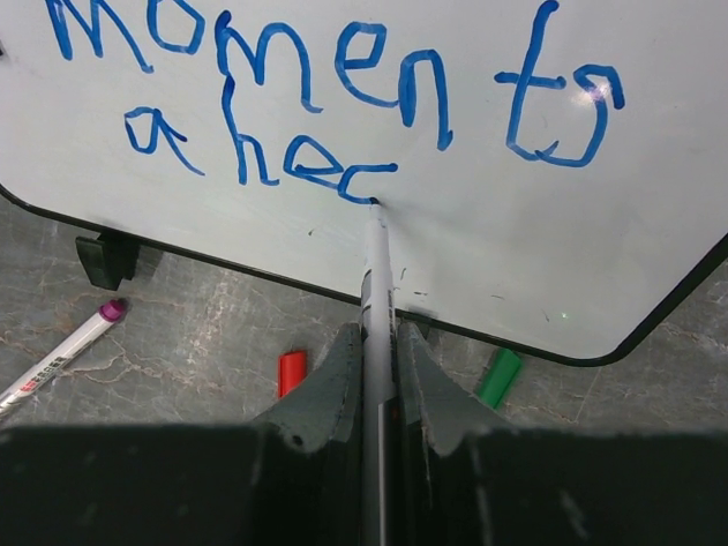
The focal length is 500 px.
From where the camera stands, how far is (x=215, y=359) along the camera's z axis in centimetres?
26.7

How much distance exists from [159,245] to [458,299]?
0.469ft

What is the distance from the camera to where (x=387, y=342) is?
0.131 metres

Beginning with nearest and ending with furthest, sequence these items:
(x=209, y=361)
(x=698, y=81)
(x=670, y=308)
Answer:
(x=698, y=81), (x=670, y=308), (x=209, y=361)

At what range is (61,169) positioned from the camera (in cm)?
21.7

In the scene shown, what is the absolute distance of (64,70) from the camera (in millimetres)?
177

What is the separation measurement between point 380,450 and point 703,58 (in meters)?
0.118

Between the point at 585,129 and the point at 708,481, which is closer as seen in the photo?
the point at 708,481

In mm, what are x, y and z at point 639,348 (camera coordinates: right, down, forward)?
(139, 38, 243)

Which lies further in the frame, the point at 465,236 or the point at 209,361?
the point at 209,361

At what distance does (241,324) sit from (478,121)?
0.169 m

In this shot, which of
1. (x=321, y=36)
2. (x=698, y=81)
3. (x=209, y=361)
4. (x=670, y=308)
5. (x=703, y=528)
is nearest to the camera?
(x=703, y=528)

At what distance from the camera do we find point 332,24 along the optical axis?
0.137 meters

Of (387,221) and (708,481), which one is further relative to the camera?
(387,221)

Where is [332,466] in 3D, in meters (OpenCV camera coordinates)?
(-0.004, 0.024, 0.062)

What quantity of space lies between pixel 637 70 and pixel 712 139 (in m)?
0.030

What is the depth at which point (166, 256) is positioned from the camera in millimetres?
265

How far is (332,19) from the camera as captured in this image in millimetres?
136

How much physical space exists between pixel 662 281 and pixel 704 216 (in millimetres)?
31

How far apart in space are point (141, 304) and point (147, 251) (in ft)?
0.093

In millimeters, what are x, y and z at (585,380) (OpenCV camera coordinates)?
(113, 55, 247)

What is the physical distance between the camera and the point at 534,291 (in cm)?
19.3

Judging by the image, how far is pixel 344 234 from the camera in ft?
0.657
